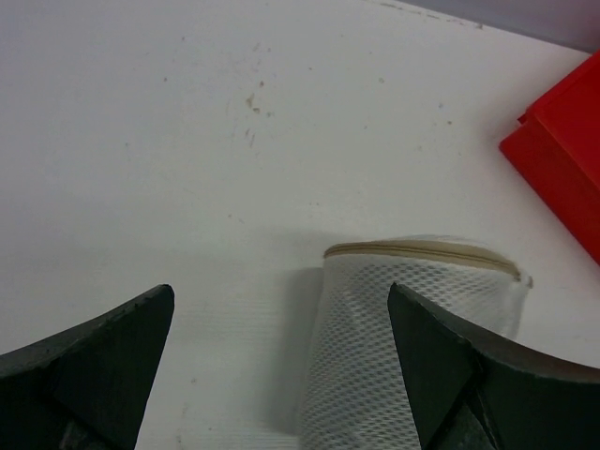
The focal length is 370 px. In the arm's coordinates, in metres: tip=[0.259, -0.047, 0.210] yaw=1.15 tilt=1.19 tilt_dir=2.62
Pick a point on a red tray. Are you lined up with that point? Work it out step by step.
Red tray: pixel (553, 149)
Where the gripper would land if lowered straight down: (240, 326)
Error right in the image ≈ 0.353 m
Error up in the image ≈ 0.205 m
Image right, in the arm's axes = (cos(yaw), sin(yaw)) = (cos(1.15), sin(1.15)) = (0.408, 0.913)
Image up, in the arm's axes = (-sin(yaw), cos(yaw)) = (-0.913, 0.408)
Move = error right × image right + error up × image up = 0.353 × (0.408, 0.913) + 0.205 × (-0.913, 0.408) = (-0.043, 0.406) m
Goal = tip + move = (0.259, -0.047) + (-0.043, 0.406) = (0.216, 0.359) m
Length of the move = √((-0.043)² + 0.406²) = 0.408 m
Lined up (within 0.02 m)? 0.408 ≥ 0.02, so no
